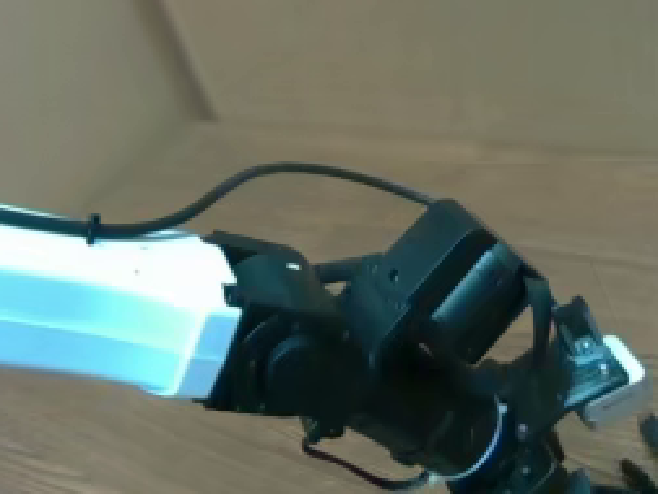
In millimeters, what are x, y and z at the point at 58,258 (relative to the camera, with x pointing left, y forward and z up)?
(105, 344, -5)

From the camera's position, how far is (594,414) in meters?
0.458

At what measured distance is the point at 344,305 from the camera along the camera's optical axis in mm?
423

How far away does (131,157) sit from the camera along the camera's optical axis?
1.251 m

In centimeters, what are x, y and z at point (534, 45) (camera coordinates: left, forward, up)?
(-21.1, 85.6, 20.6)

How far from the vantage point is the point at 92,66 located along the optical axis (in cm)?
118.8

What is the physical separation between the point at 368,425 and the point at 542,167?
21.50 inches

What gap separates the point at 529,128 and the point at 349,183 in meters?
0.218

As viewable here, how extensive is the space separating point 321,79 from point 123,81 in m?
0.311

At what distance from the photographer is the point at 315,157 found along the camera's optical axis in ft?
3.542

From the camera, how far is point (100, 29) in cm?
118.7

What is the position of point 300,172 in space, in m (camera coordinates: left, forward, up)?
(0.032, 1.060, 0.091)

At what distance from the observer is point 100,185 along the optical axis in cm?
121.5

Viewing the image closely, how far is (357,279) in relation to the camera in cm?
42.6

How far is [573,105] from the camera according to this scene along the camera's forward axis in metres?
0.874

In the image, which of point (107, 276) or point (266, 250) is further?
point (266, 250)

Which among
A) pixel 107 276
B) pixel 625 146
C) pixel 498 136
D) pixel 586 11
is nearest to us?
pixel 107 276

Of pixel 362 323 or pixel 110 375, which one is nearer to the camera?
pixel 110 375

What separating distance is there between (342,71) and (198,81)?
27.3 cm

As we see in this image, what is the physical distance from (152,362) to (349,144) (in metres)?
0.734

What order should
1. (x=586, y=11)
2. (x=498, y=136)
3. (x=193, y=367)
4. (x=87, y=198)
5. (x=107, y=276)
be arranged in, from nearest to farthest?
1. (x=107, y=276)
2. (x=193, y=367)
3. (x=586, y=11)
4. (x=498, y=136)
5. (x=87, y=198)

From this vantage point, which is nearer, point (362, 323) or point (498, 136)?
point (362, 323)

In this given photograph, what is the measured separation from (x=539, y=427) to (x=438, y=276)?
0.387 feet
